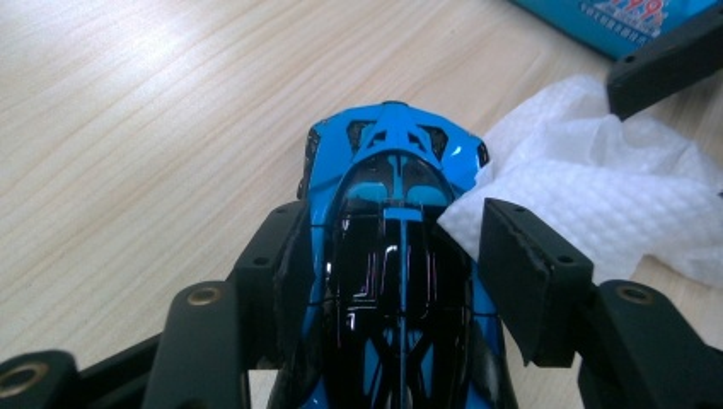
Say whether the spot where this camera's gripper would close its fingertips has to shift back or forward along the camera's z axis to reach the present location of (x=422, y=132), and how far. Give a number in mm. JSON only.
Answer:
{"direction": "forward", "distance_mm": 27}

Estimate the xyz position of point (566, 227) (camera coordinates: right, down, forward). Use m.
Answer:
(0.052, 0.006, 0.094)

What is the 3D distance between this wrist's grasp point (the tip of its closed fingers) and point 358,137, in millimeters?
42

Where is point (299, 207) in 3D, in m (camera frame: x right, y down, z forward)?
(-0.016, 0.000, 0.094)

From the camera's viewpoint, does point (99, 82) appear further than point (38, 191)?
Yes

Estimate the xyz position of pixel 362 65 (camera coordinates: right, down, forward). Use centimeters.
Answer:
(0.0, -7.0, 18.6)

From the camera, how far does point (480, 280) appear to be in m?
0.094

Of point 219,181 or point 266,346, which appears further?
point 219,181

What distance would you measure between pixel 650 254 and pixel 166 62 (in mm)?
232

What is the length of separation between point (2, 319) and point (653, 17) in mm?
288

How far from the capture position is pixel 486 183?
0.109 m

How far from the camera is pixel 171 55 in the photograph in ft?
0.598

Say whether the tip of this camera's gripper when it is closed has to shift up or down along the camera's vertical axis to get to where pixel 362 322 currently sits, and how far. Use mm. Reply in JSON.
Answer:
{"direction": "down", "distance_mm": 24}

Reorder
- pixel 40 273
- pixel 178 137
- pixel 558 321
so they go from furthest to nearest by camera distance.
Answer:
1. pixel 178 137
2. pixel 40 273
3. pixel 558 321

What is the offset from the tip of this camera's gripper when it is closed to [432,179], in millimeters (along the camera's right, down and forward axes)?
(14, -16, 14)

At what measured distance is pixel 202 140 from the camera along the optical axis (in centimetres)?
16.0

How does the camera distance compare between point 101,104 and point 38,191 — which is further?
point 101,104

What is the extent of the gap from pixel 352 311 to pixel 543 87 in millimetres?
156

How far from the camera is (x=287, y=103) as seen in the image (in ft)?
0.566

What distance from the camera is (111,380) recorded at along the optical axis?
0.197 ft

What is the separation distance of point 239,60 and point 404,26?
90mm

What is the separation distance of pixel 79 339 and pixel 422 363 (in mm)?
112

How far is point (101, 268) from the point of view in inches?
5.21

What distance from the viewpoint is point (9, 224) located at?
0.452 feet

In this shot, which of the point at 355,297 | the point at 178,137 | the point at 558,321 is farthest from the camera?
the point at 178,137

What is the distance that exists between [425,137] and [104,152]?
5.23 inches

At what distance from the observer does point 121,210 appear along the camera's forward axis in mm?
143
